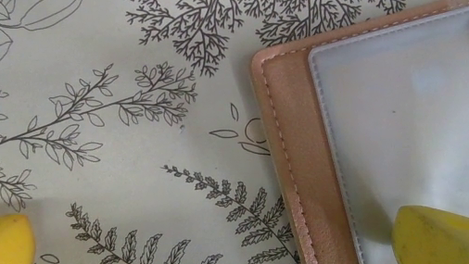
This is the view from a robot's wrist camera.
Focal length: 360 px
Prompt: Identify whether the card holder located at column 297, row 86 is left or right of the gripper in the image.
Response: right

Prompt: Along the gripper's pointing direction, how far is the fingertip plane from the card holder located at column 297, row 86?
Response: 0.024 m

Prompt: Up or down, and how much, to bring the fingers in line with the card holder located at column 297, row 86 in the wrist camera picture?
Response: 0.030 m up

